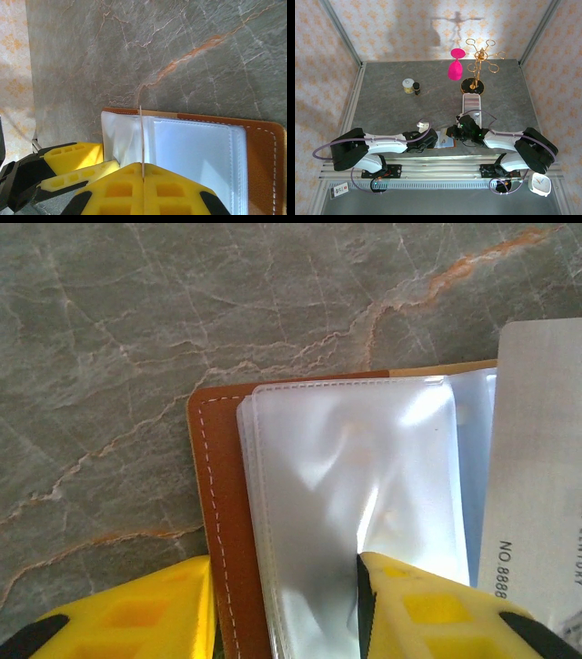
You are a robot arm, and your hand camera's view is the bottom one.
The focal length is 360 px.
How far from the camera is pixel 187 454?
9.4 cm

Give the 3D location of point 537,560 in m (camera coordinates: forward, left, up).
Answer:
(0.090, -0.064, -0.030)

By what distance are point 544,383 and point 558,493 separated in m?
0.027

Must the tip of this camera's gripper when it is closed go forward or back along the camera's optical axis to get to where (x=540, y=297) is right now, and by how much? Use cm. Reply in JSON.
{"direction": "forward", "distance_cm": 3.2}

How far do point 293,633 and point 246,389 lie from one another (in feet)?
0.212

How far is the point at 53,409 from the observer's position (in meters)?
0.087

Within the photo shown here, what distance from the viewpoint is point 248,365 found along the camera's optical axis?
0.324 feet

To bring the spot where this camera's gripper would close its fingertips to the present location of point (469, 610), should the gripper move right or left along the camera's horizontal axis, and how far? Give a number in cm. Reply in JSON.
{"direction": "right", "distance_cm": 3.2}

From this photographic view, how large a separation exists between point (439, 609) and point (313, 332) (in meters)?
0.076

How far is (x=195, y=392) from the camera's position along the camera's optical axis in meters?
0.095

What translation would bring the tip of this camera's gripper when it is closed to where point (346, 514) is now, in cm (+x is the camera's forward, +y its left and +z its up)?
(0.0, -1.4, 1.6)

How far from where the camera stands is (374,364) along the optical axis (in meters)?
0.108

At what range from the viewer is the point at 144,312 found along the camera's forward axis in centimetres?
9.3

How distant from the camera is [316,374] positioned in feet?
0.340

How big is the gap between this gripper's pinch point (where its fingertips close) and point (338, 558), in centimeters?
1.3

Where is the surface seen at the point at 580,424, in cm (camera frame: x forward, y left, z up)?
(8.4, -7.0, 0.4)

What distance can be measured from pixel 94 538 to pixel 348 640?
7.1 centimetres

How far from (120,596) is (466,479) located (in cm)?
9.7

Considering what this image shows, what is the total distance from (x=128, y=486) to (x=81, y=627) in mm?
37

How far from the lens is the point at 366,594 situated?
7.9 cm

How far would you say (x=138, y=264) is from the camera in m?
0.092

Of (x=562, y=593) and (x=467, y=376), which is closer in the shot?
(x=562, y=593)

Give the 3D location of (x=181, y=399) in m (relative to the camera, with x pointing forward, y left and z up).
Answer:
(0.094, 0.028, 0.011)
